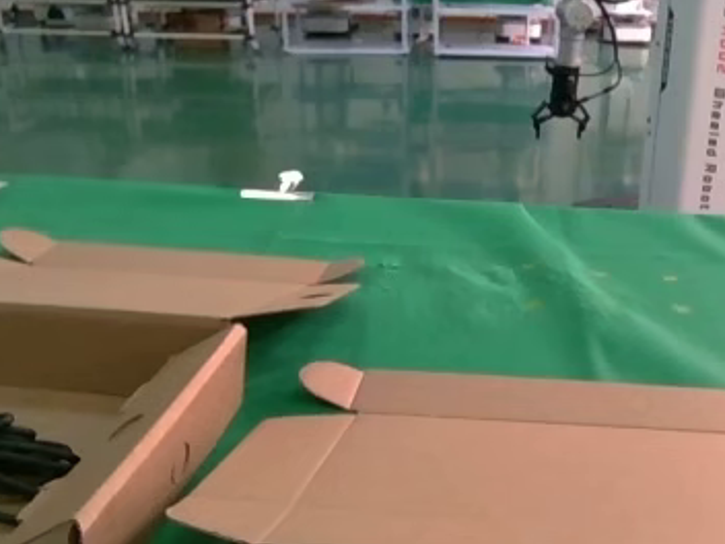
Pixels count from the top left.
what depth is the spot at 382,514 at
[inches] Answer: Estimated at 13.2 in.
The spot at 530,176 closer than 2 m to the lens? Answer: no
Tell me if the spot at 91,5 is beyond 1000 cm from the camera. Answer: no
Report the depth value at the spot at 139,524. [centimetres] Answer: 36.2 cm from the camera.
